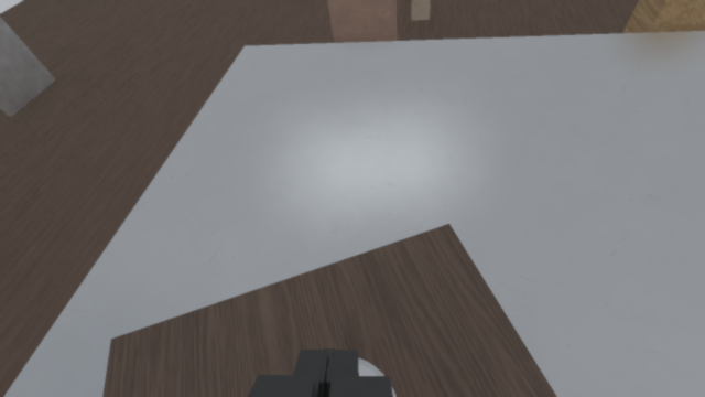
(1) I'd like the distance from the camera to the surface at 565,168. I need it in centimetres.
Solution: 45.6 cm
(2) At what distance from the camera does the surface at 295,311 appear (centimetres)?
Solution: 37.4 cm
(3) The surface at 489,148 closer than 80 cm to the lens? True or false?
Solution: true
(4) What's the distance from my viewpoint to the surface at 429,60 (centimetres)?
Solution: 65.9 cm
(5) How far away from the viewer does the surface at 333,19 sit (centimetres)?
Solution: 107.5 cm
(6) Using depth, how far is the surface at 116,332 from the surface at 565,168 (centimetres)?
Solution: 59.0 cm
